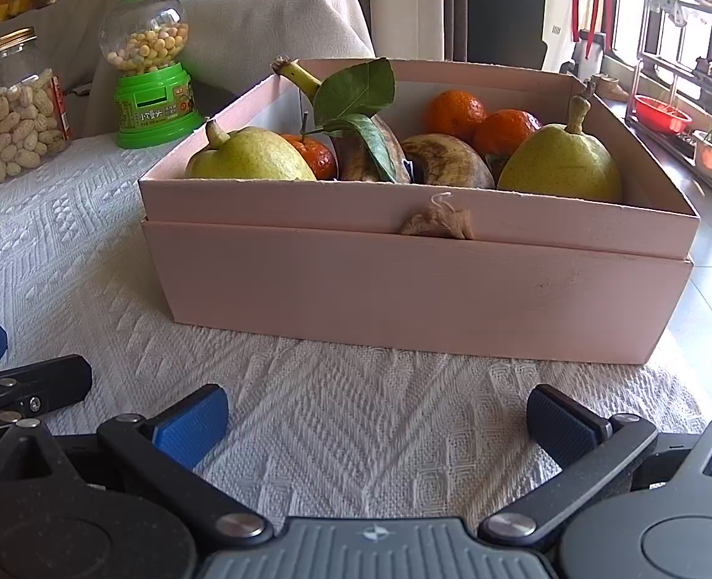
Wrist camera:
Prompt: Between the spot at column 637, row 5 and the spot at column 382, row 355, what's the distance? Answer in millimetres. A rough figure will do. Spell it out.
Response: three thousand five hundred ninety-seven millimetres

Prompt: How far does the spot at column 415, row 216 lie from the point of view of this shot? Answer in millimetres. A rough figure will do. Spell it out.
Response: one hundred forty-one millimetres

Prompt: What's the distance from my viewpoint to the spot at column 382, row 355? Answer in millimetres. A rough figure will do. Spell it out.
Response: one hundred seventy-three millimetres

